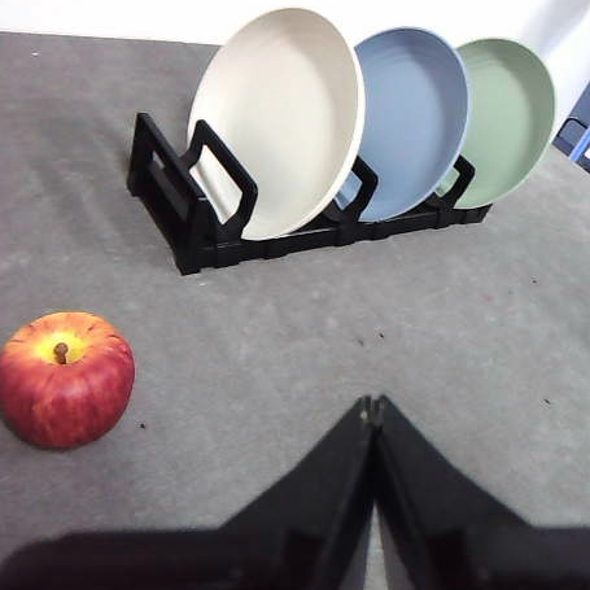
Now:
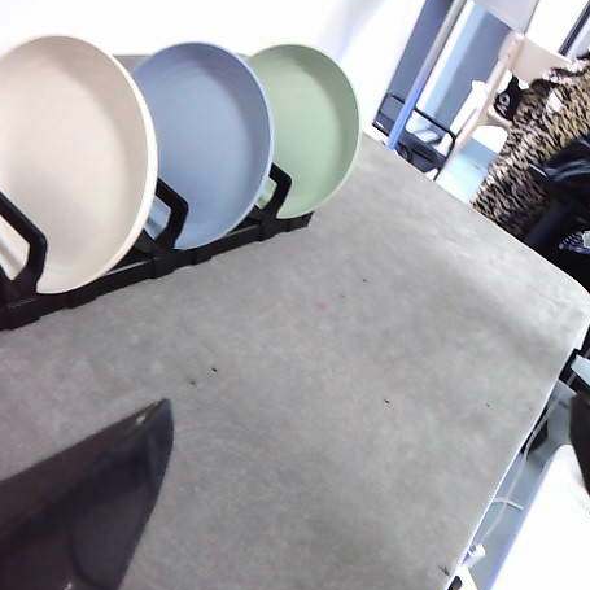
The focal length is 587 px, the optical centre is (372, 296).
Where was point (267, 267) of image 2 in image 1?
[439, 253]
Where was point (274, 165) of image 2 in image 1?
[461, 154]
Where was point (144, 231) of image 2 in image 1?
[335, 199]
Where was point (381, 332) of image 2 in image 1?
[548, 334]
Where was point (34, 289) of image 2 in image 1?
[239, 235]
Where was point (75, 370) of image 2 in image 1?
[263, 311]
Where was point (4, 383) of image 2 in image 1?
[205, 310]
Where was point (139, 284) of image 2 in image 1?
[323, 249]
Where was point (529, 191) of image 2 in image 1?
out of view
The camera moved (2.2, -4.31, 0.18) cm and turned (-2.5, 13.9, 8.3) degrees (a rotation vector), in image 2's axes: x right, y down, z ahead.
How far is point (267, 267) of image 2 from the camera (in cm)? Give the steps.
Same point in image 1: (439, 253)
Lens distortion: small
Without the rotation = (439, 253) rotated by (2.5, -13.9, -8.3) degrees = (287, 228)
Parallax in y = 228 - 267 = -39 px
Pixels from centre = 228 - 296 = -68 px
Depth = (focal length * move down - pixels from centre * move ahead) / parallax = (587 * (-4.31) - (-68) * 0.18) / (-39) = (-2529.97 - (-12.24)) / (-39) = -2517.73 / (-39) = 64.6 cm
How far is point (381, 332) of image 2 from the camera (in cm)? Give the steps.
Same point in image 1: (548, 334)
Lens distortion: small
Without the rotation = (548, 334) rotated by (2.5, -13.9, -8.3) degrees = (403, 293)
Parallax in y = 293 - 332 = -39 px
Pixels from centre = 293 - 296 = -3 px
Depth = (focal length * move down - pixels from centre * move ahead) / parallax = (587 * (-4.31) - (-3) * 0.18) / (-39) = (-2529.97 - (-0.54)) / (-39) = -2529.43 / (-39) = 64.9 cm
